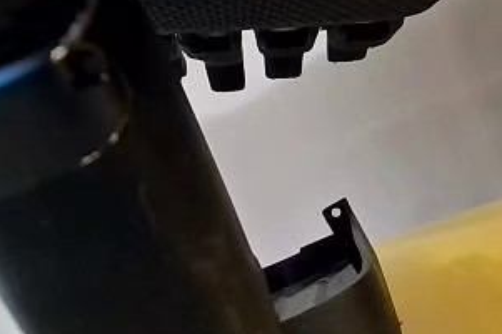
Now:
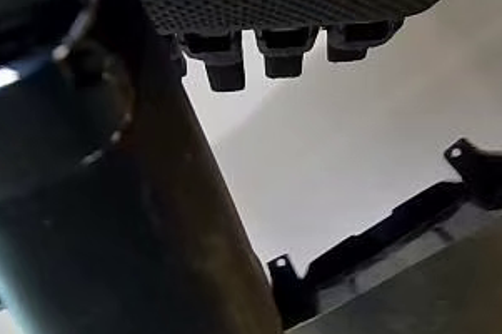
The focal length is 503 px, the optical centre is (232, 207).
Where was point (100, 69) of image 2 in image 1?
on the gripper
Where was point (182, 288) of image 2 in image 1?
on the gripper
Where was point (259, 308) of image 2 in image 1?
on the gripper
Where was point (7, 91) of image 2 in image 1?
on the gripper
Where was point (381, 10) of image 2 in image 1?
on the gripper
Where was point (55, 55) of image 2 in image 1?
on the gripper
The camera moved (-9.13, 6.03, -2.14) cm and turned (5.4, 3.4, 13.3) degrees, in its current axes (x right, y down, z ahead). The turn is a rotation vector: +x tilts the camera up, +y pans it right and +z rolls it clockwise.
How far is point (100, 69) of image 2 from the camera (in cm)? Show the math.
In image 1: it moves with the camera, so can't triangulate
Depth ≈ 5.0 cm
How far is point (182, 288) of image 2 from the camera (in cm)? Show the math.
In image 1: it moves with the camera, so can't triangulate
Depth ≈ 6.1 cm
